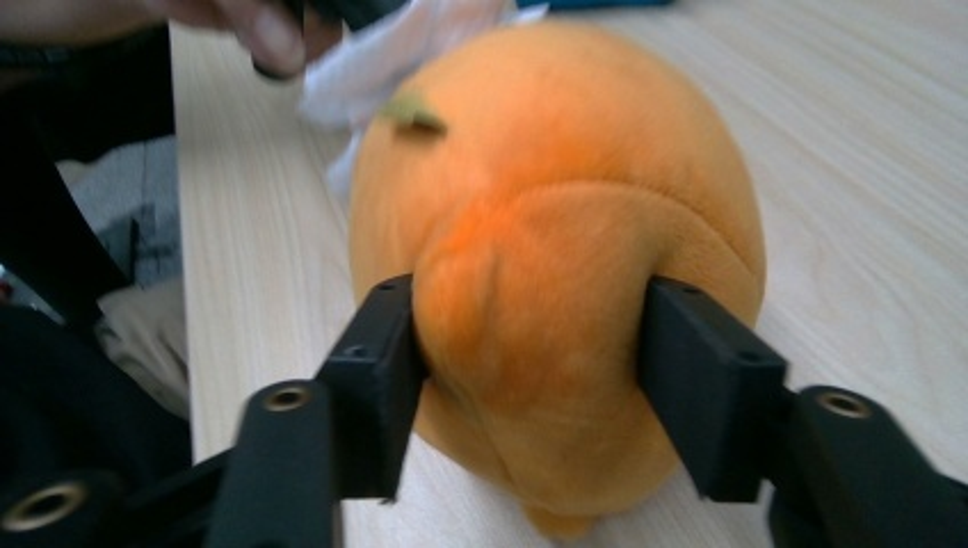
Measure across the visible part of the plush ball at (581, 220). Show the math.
Real size: about 9.6 cm
Edge pixels: (416, 431), (690, 82)
Apparent size = sqrt((690 - 416)^2 + (431 - 82)^2) = 444 px
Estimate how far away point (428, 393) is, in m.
0.097
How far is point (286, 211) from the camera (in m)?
0.259
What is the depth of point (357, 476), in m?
0.073
